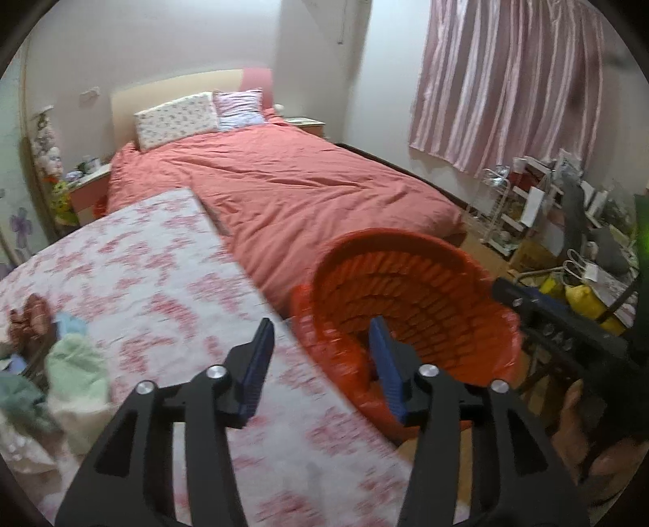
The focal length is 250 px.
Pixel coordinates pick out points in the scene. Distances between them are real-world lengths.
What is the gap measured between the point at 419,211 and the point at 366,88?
90.98 inches

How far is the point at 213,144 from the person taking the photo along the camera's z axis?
1.405 meters

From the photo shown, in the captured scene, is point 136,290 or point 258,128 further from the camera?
point 258,128

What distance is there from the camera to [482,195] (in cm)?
185.9

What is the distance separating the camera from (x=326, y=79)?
2228 mm

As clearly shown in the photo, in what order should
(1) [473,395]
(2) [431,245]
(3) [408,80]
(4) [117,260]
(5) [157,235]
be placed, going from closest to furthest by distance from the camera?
(1) [473,395] → (4) [117,260] → (5) [157,235] → (2) [431,245] → (3) [408,80]

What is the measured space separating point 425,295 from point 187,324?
34.6cm

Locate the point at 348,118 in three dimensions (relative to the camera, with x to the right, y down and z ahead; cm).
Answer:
(30.5, -182.4, 271.9)

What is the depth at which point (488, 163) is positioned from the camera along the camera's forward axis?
5.559ft

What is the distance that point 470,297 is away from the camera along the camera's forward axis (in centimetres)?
31.4

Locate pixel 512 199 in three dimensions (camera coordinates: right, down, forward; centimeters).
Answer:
(144.5, -50.3, 146.3)

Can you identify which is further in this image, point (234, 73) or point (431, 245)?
point (234, 73)

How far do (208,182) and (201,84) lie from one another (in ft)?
4.288

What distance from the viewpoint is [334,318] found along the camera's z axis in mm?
387

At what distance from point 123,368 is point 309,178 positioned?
1.031 m

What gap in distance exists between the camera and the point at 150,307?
199 millimetres

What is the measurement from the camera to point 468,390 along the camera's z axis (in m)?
0.068

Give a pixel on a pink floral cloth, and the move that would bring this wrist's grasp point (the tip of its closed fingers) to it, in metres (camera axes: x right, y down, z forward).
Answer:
[162,284], offset (-0.168, -0.015, 0.092)
